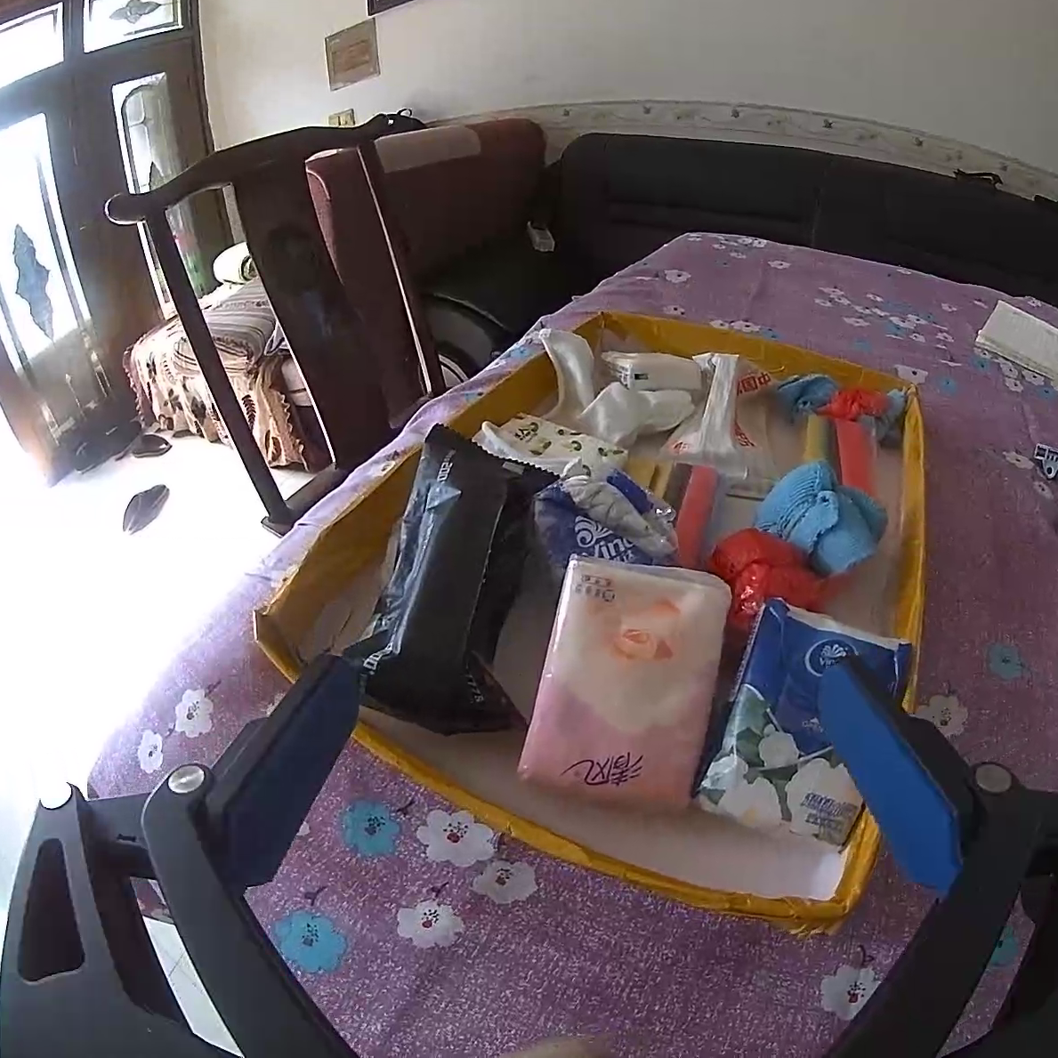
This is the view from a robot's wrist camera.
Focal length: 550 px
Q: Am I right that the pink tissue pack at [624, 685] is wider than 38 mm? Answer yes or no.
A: Yes.
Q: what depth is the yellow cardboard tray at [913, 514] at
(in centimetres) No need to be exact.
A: ~23 cm.
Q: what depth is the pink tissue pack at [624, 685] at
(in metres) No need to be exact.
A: ~0.16 m.
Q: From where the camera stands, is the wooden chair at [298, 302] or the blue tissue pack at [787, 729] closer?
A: The blue tissue pack.
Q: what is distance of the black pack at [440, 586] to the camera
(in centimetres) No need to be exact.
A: ~18 cm.
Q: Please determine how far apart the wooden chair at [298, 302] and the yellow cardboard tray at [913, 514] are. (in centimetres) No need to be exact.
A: ~76 cm.
